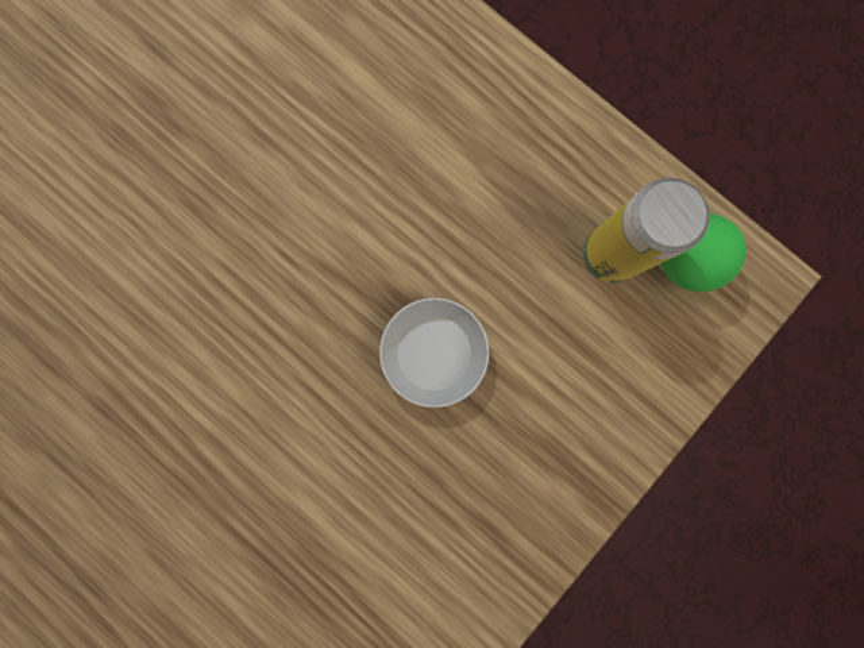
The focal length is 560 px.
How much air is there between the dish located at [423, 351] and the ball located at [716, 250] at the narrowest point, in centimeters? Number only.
16.4
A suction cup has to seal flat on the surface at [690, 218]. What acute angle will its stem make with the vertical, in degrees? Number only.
0
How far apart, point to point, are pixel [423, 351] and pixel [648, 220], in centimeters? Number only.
21.9
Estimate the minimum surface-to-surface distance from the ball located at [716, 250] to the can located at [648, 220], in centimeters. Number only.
0.7
